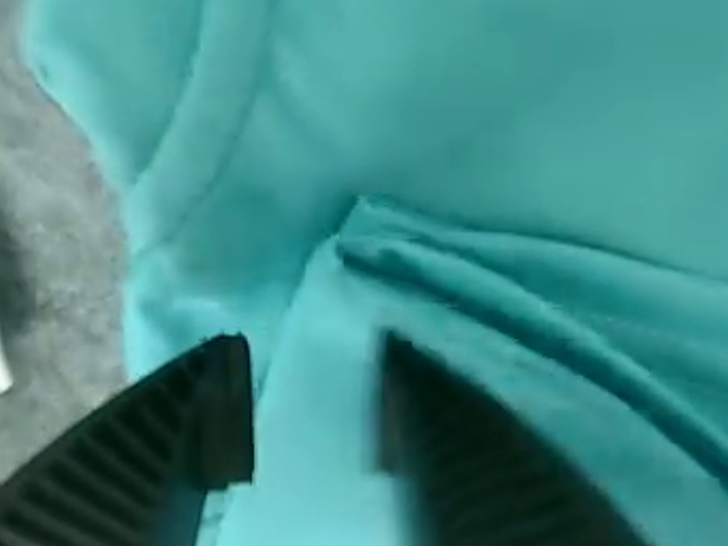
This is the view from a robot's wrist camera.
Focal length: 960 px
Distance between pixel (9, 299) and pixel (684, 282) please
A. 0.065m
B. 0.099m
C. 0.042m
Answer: B
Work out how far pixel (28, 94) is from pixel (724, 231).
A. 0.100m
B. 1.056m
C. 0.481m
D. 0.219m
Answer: A
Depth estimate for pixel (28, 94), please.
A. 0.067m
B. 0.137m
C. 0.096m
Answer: B
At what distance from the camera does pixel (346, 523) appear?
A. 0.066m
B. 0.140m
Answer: B
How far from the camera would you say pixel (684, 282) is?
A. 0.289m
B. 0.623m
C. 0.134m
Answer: C
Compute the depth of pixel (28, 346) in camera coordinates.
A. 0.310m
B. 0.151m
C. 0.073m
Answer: B
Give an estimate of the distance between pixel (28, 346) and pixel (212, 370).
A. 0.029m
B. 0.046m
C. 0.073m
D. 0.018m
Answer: B
